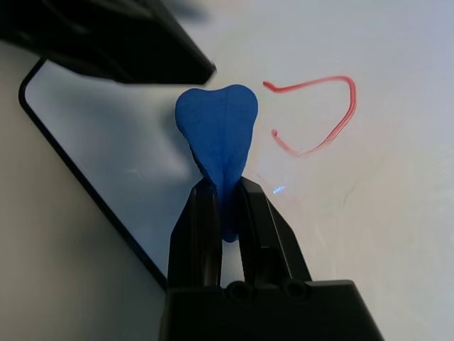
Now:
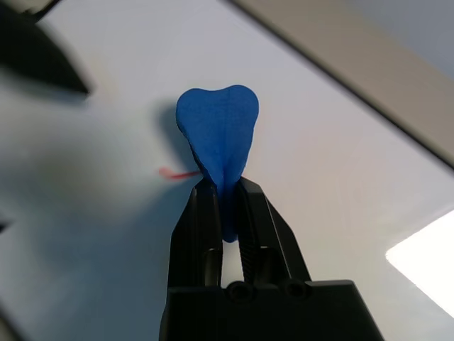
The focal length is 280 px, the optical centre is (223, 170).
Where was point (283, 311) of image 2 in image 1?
on the gripper
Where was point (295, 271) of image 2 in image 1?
on the gripper
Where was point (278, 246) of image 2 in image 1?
on the gripper
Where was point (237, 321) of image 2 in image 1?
on the gripper
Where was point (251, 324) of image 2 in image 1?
on the gripper
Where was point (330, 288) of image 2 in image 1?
on the gripper
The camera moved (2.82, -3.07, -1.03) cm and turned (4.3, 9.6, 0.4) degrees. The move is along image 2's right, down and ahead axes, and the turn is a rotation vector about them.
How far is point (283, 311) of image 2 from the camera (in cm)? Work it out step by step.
Same point in image 1: it moves with the camera, so can't triangulate
Estimated depth: about 6.3 cm
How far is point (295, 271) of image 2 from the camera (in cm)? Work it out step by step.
Same point in image 1: it moves with the camera, so can't triangulate
Estimated depth: about 7.8 cm
